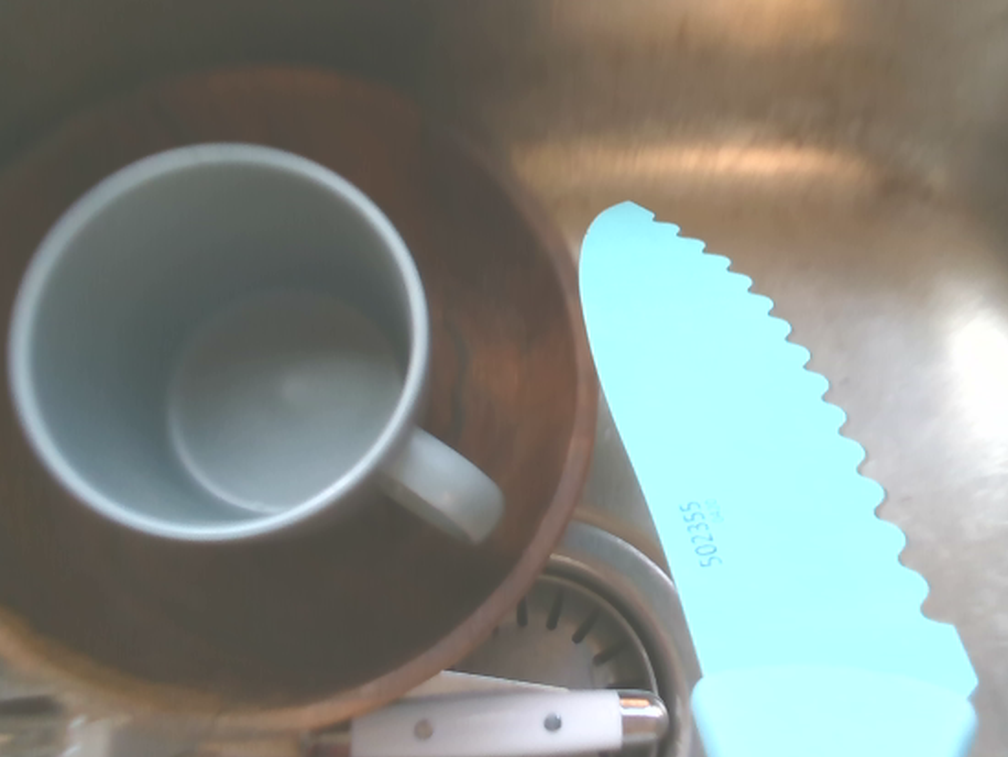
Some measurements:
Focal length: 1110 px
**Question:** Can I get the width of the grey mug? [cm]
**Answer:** Roughly 9.3 cm.

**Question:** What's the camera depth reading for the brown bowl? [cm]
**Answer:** Its depth is about 32.6 cm.

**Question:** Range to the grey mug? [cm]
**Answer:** 31.9 cm or so.

